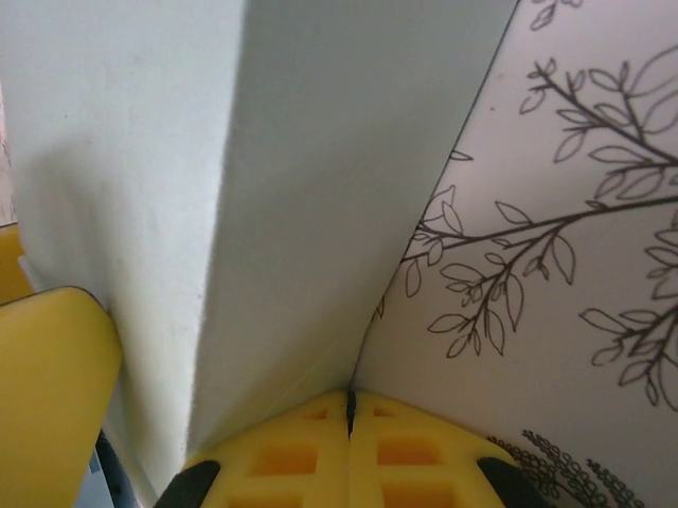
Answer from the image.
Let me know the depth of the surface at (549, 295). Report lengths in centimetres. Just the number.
6.1

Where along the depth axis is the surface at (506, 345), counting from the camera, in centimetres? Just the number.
6.7

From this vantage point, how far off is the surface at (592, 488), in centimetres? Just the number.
6.1

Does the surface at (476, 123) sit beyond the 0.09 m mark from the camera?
no

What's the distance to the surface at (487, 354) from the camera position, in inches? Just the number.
2.7

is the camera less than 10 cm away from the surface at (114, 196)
yes

